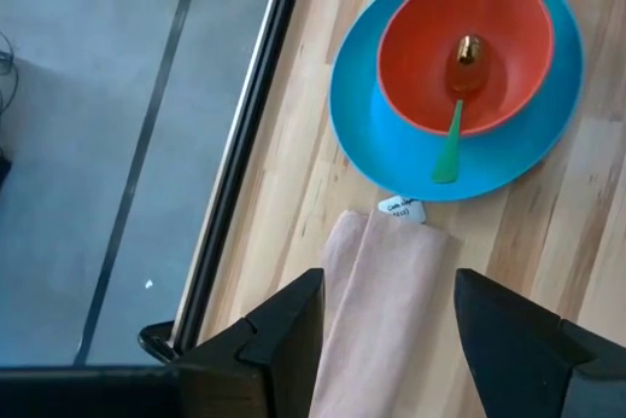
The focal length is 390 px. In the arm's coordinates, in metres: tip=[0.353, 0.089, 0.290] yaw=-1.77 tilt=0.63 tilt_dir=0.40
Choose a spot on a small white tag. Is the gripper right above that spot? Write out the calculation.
Small white tag: pixel (404, 207)
Going straight down, the gripper lands at: (491, 285)
Error right in the image ~ -0.083 m
Error up in the image ~ 0.083 m
Image right, in the arm's axes = (cos(yaw), sin(yaw)) = (cos(-1.77), sin(-1.77)) = (-0.198, -0.980)
Image up, in the arm's axes = (-sin(yaw), cos(yaw)) = (0.980, -0.198)
Move = error right * image right + error up * image up = -0.083 * (-0.198, -0.980) + 0.083 * (0.980, -0.198) = (0.098, 0.065) m
New position = tip + move = (0.353, 0.089) + (0.098, 0.065) = (0.451, 0.154) m
Distance to move = sqrt(0.098**2 + 0.065**2) = 0.118 m
Lined up (within 0.02 m)? 0.118 >= 0.02, so no
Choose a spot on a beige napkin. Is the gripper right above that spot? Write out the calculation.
Beige napkin: pixel (384, 251)
Going straight down, the gripper lands at: (491, 285)
Error right in the image ~ -0.105 m
Error up in the image ~ 0.036 m
Image right, in the arm's axes = (cos(yaw), sin(yaw)) = (cos(-1.77), sin(-1.77)) = (-0.198, -0.980)
Image up, in the arm's axes = (-sin(yaw), cos(yaw)) = (0.980, -0.198)
Move = error right * image right + error up * image up = -0.105 * (-0.198, -0.980) + 0.036 * (0.980, -0.198) = (0.056, 0.096) m
New position = tip + move = (0.353, 0.089) + (0.056, 0.096) = (0.409, 0.185) m
Distance to move = sqrt(0.056**2 + 0.096**2) = 0.111 m
Lined up (within 0.02 m)? 0.111 >= 0.02, so no
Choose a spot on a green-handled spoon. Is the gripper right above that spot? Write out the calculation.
Green-handled spoon: pixel (467, 65)
Going straight down, the gripper lands at: (491, 285)
Error right in the image ~ -0.007 m
Error up in the image ~ 0.215 m
Image right, in the arm's axes = (cos(yaw), sin(yaw)) = (cos(-1.77), sin(-1.77)) = (-0.198, -0.980)
Image up, in the arm's axes = (-sin(yaw), cos(yaw)) = (0.980, -0.198)
Move = error right * image right + error up * image up = -0.007 * (-0.198, -0.980) + 0.215 * (0.980, -0.198) = (0.212, -0.036) m
New position = tip + move = (0.353, 0.089) + (0.212, -0.036) = (0.565, 0.053) m
Distance to move = sqrt(0.212**2 + (-0.036)**2) = 0.215 m
Lined up (within 0.02 m)? 0.215 >= 0.02, so no
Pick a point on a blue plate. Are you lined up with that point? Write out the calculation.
Blue plate: pixel (391, 151)
Going straight down, the gripper lands at: (491, 285)
Error right in the image ~ -0.095 m
Error up in the image ~ 0.145 m
Image right, in the arm's axes = (cos(yaw), sin(yaw)) = (cos(-1.77), sin(-1.77)) = (-0.198, -0.980)
Image up, in the arm's axes = (-sin(yaw), cos(yaw)) = (0.980, -0.198)
Move = error right * image right + error up * image up = -0.095 * (-0.198, -0.980) + 0.145 * (0.980, -0.198) = (0.161, 0.064) m
New position = tip + move = (0.353, 0.089) + (0.161, 0.064) = (0.514, 0.153) m
Distance to move = sqrt(0.161**2 + 0.064**2) = 0.173 m
Lined up (within 0.02 m)? 0.173 >= 0.02, so no
